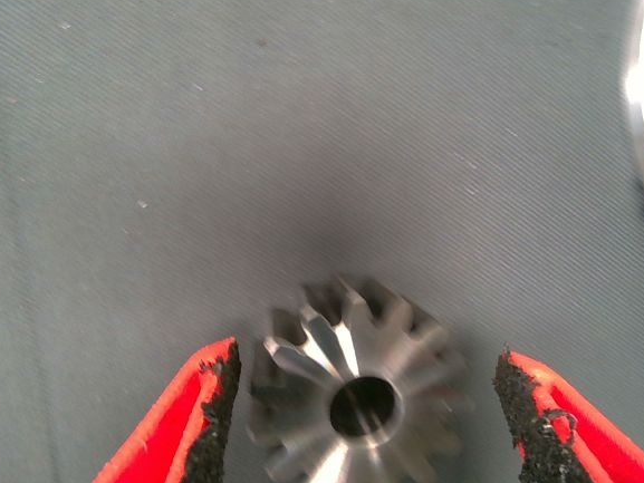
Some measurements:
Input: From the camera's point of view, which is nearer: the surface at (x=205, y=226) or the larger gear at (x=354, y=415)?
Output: The larger gear at (x=354, y=415) is nearer.
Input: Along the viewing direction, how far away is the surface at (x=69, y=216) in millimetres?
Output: Maybe 113 millimeters.
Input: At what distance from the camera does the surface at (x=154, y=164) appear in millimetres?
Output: It's about 114 millimeters away.
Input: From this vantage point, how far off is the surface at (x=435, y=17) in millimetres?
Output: I'd say 122 millimeters.
